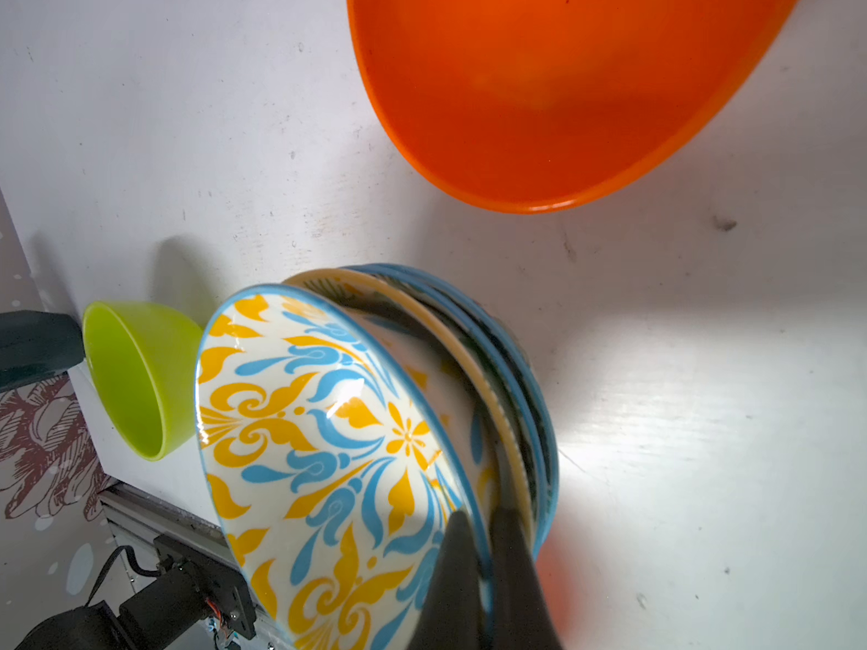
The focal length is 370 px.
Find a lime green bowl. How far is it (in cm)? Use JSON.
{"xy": [141, 339], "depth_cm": 23.5}
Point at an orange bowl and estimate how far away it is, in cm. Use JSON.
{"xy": [537, 96], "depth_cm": 12.7}
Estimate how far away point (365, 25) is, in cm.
11.0
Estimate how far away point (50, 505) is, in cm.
53.8
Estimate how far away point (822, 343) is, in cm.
11.9
